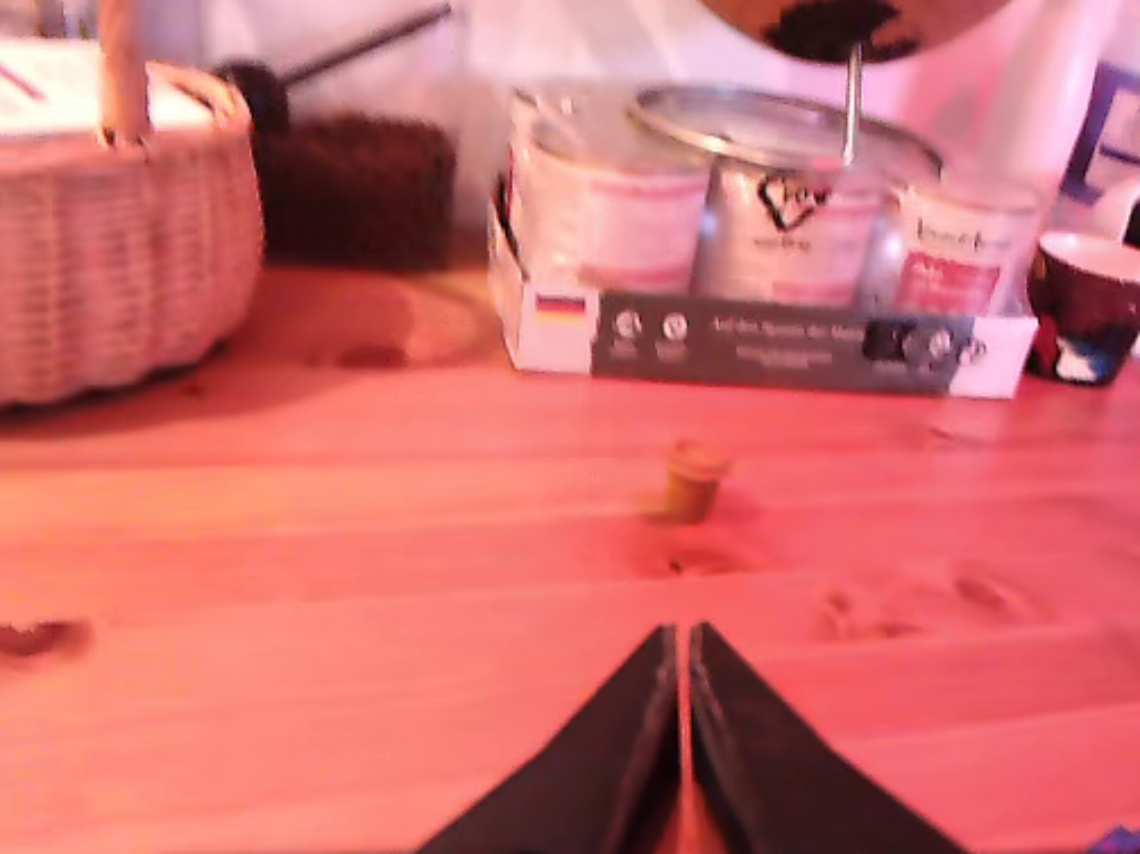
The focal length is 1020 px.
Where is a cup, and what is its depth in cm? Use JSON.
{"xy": [1098, 286], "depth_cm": 62.6}
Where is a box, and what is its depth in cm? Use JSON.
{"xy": [558, 329], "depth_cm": 54.2}
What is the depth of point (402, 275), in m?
0.650
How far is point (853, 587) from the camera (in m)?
0.430
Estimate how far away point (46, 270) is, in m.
0.412
